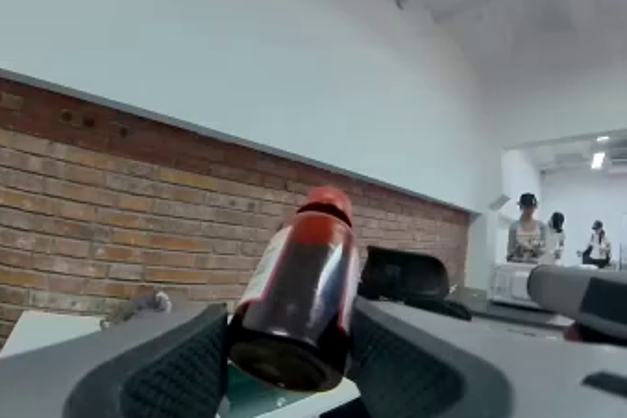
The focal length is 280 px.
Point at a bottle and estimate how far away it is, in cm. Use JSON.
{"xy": [293, 317], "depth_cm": 9.9}
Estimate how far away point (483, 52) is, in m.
2.71
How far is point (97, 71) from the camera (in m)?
0.73
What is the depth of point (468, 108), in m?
2.57
